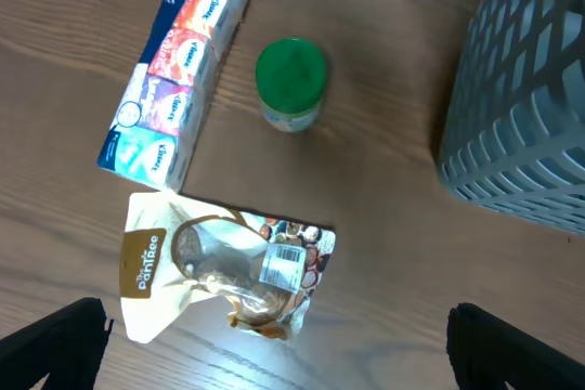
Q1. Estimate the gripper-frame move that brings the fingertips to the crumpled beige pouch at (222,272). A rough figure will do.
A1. Left: 2in, down: 6in, forward: 8in.

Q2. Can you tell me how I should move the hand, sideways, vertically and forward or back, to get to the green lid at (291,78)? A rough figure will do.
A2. Right: 1in, up: 1in, forward: 11in.

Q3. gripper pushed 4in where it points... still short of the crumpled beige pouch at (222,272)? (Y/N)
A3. Y.

